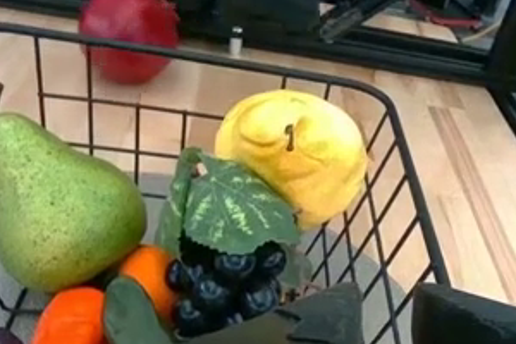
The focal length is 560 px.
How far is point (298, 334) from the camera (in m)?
0.07
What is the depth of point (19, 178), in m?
0.25
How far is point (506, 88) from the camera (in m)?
0.67
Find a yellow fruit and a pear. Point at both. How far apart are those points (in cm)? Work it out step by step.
Yellow fruit: at (289, 135), depth ≈ 25.8 cm
Pear: at (67, 210), depth ≈ 24.9 cm
Gap across the image ≈ 10.5 cm
Depth gap = 25.8 − 24.9 = 0.9 cm
Distance = √(gap across the image² + depth gap²) = √(10.5² + 0.9²) = 10.5 cm
